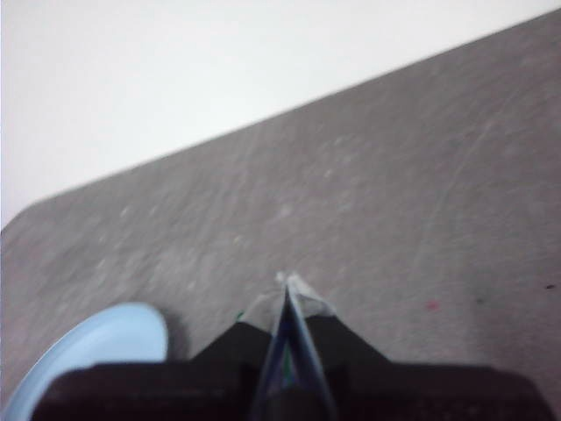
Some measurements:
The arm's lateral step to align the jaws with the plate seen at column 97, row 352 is 0.218 m left.
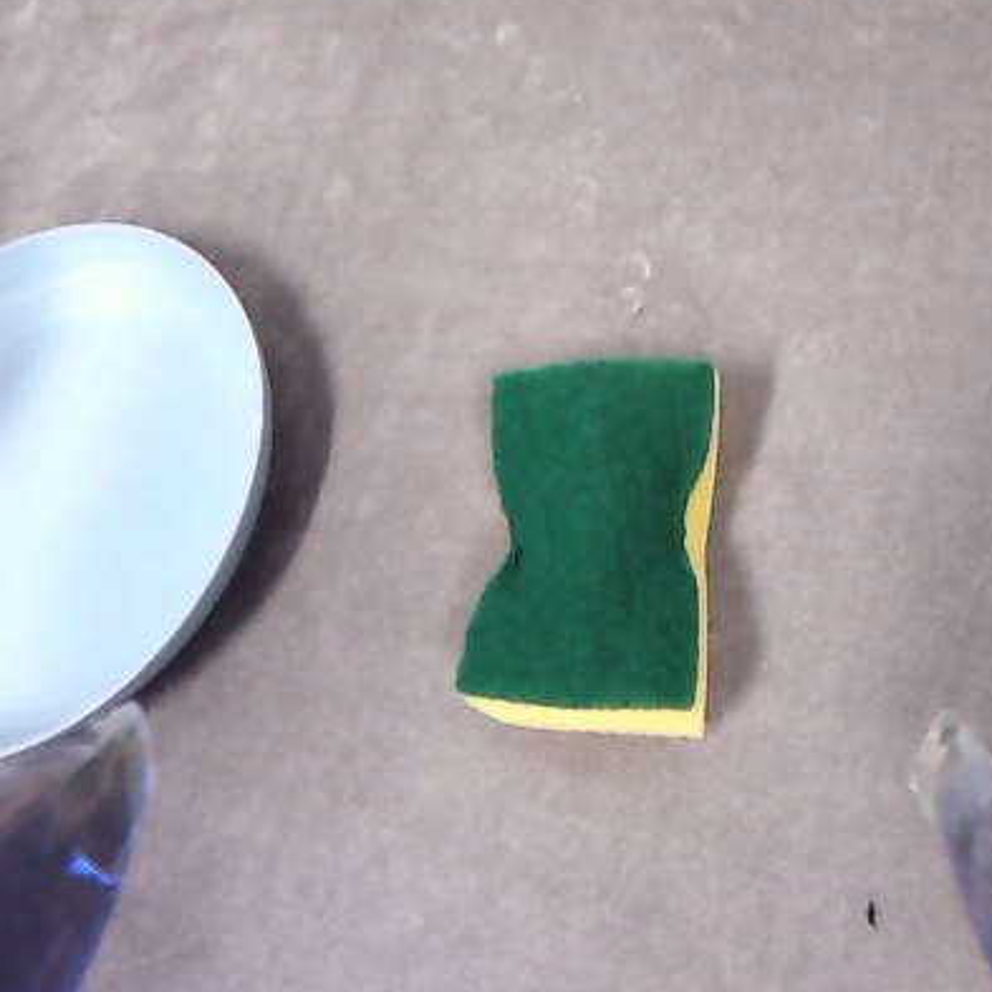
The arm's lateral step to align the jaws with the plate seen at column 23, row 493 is 0.188 m left.
